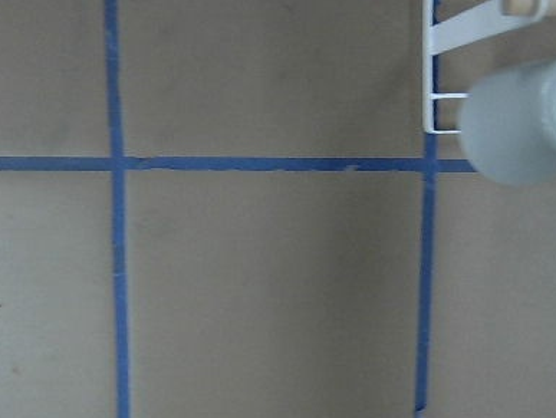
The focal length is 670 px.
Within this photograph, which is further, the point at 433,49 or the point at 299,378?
the point at 299,378

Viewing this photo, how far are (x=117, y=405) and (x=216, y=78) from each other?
0.270 meters

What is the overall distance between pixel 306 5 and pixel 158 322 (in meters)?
0.267

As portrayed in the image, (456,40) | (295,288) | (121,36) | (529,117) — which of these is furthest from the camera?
(295,288)

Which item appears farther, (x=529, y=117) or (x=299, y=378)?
(x=299, y=378)

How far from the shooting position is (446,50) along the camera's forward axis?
1.536 ft

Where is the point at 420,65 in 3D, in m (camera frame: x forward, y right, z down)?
(0.513, 0.107, -0.108)

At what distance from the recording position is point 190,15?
19.39 inches

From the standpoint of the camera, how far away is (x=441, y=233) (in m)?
0.532

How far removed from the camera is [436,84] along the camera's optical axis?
1.688 ft

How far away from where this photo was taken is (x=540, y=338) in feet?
1.809

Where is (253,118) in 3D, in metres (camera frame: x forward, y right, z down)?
(0.507, -0.019, -0.068)

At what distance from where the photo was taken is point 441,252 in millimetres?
534

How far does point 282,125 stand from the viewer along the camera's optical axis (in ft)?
1.672

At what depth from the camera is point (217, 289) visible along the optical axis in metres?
0.521

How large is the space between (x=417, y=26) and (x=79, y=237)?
30.1 cm

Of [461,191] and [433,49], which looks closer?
[433,49]

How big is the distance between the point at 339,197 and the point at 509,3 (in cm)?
21.4

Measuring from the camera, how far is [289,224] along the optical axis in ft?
1.706

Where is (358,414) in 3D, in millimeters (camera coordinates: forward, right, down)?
(545, 66, 168)

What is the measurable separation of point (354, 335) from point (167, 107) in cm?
23.2

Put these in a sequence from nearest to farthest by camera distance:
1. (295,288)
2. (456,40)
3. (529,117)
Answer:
(529,117) → (456,40) → (295,288)

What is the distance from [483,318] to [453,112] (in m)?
0.167
